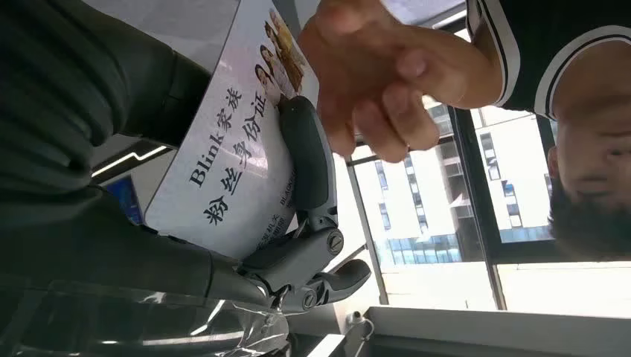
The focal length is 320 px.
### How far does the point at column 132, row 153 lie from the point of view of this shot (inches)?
roughly 181.4 inches

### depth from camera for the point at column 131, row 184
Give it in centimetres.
roughly 472.8 centimetres

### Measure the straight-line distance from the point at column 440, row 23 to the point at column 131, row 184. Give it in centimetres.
roughly 454.6 centimetres

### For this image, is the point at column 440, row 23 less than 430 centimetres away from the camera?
yes

